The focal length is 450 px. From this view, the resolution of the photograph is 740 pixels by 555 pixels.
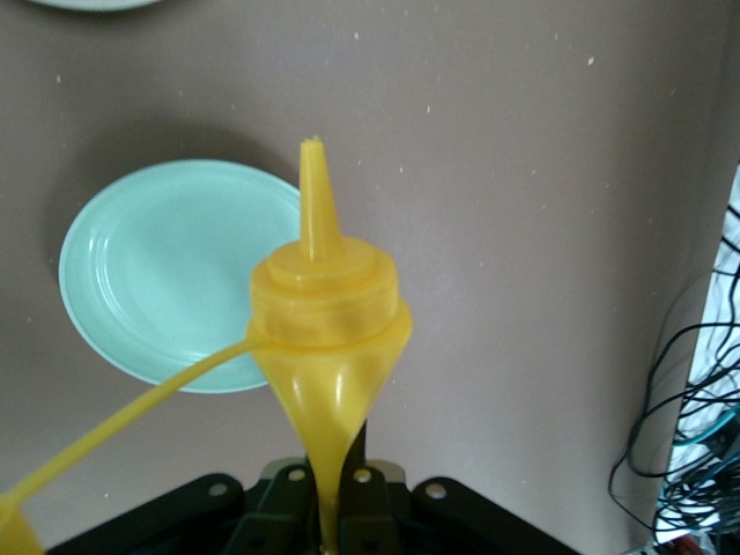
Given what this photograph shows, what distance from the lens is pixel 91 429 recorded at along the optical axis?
40.3 cm

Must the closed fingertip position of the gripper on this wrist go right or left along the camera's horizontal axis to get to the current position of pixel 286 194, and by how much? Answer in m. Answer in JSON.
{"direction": "left", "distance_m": 0.050}

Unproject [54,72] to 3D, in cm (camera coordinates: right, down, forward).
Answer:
(-18.3, -12.0, 25.6)

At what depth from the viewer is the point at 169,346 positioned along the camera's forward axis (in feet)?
1.19

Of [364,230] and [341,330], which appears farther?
[364,230]

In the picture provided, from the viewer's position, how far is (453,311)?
0.43 meters

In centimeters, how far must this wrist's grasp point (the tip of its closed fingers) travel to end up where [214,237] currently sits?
21.3

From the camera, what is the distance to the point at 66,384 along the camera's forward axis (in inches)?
14.57

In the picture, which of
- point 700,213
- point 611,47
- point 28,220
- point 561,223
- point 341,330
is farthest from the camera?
point 700,213

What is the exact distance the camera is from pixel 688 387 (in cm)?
59.1

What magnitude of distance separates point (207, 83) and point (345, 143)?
0.315 ft

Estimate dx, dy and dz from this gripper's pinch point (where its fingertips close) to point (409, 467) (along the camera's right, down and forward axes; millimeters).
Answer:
(56, 172, 385)

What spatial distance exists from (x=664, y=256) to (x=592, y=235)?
0.10 meters

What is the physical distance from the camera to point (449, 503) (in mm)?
104

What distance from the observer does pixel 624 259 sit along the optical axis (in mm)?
444

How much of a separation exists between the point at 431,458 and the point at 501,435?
92mm

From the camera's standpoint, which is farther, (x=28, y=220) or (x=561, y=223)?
(x=561, y=223)

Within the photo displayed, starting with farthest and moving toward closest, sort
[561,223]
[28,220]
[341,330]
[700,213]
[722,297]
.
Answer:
[722,297] > [700,213] > [561,223] > [28,220] > [341,330]

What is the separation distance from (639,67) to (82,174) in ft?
1.33

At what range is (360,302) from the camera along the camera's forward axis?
112 millimetres

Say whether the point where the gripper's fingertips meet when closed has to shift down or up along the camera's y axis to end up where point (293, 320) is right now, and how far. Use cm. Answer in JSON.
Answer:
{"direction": "up", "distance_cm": 5.0}

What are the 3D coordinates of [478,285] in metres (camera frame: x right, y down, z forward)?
(0.098, 0.005, 0.417)

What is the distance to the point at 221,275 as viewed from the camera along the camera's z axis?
1.131 feet

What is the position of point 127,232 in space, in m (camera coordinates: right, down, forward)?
(-0.169, -0.032, 0.307)

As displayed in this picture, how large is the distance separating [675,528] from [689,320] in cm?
49.2

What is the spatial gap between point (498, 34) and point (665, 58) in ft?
0.47

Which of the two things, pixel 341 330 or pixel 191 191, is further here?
pixel 191 191
